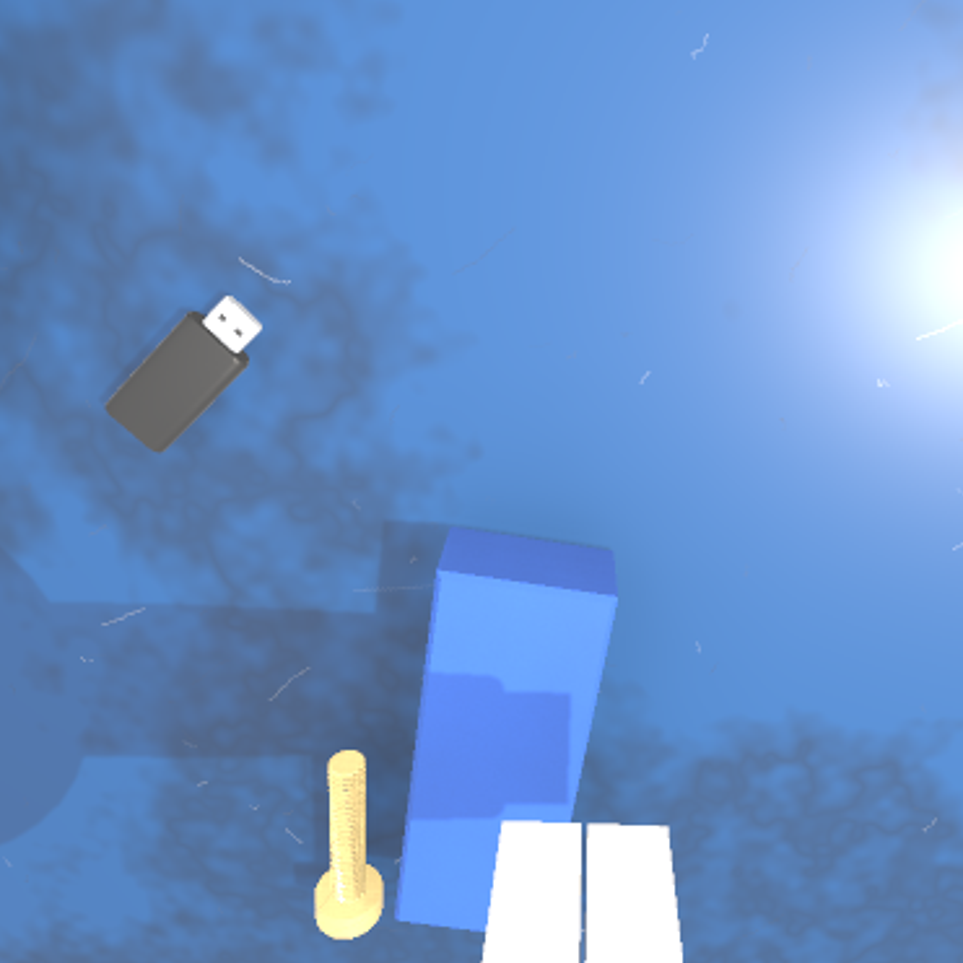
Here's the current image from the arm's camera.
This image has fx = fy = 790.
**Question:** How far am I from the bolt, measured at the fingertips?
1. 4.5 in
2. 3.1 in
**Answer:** 2.

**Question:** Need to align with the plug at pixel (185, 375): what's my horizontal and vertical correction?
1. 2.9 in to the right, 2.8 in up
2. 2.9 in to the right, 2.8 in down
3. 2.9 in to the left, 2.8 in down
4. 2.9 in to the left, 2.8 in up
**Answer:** 4.

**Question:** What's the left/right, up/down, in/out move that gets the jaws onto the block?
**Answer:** 0.6 in to the left, 0.4 in up, 1.1 in forward

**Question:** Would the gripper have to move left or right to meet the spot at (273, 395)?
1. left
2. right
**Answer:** 1.

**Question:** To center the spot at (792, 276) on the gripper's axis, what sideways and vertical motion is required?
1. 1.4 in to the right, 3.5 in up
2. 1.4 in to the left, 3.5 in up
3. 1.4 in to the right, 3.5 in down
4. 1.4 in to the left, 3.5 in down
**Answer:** 1.

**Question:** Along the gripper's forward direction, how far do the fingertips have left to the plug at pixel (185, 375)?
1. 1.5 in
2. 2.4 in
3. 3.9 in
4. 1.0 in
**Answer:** 1.

